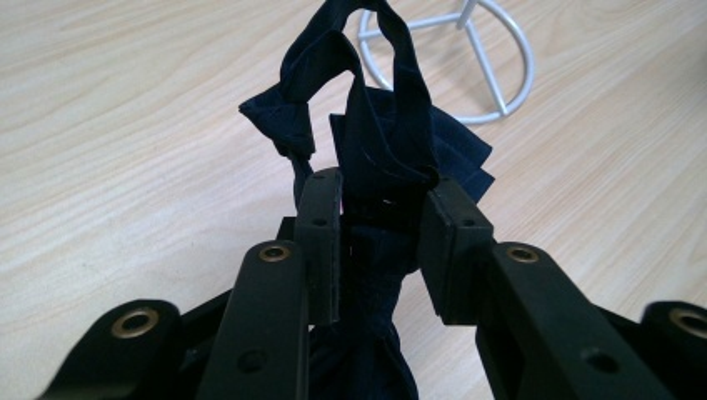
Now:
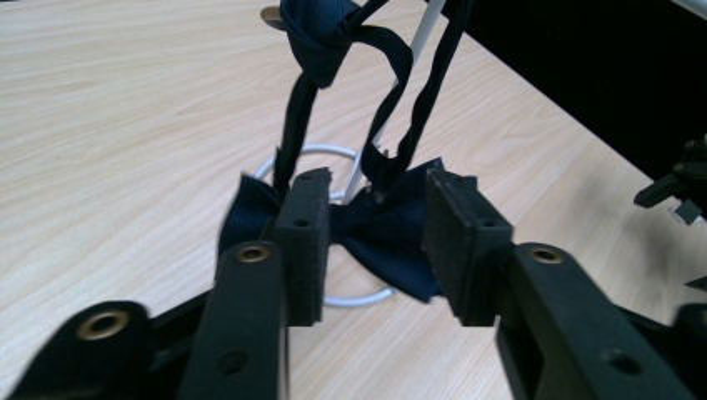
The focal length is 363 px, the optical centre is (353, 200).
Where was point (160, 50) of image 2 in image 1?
out of view
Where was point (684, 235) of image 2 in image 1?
out of view
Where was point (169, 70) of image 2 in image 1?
out of view
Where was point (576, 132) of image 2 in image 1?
out of view
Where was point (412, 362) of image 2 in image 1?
[516, 176]
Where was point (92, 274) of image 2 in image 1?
[239, 76]
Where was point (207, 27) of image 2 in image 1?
out of view
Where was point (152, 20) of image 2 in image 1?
out of view
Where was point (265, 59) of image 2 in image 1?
out of view
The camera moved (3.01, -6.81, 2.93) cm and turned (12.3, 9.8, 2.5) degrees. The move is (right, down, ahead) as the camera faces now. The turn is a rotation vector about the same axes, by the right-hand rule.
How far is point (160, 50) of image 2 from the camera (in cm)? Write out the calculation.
In image 1: out of view, so can't triangulate
Depth by eye ≈ 31.9 cm
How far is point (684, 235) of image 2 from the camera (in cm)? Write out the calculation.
In image 1: out of view, so can't triangulate
Depth by eye ≈ 39.7 cm
